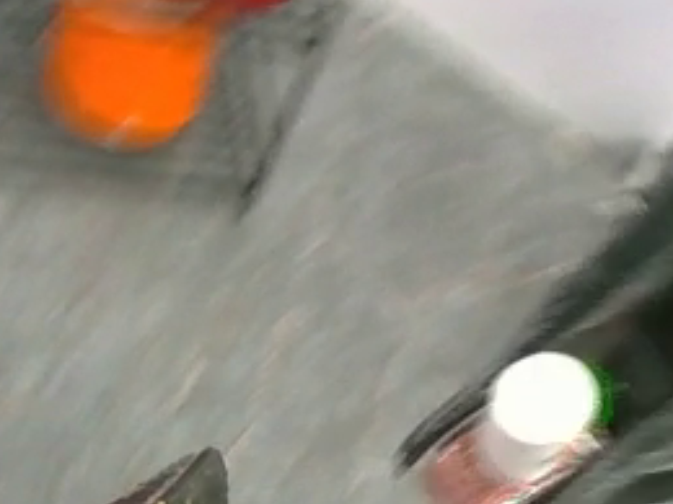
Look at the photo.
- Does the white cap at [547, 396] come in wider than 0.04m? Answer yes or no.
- no
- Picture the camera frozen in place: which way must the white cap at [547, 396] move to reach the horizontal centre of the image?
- left
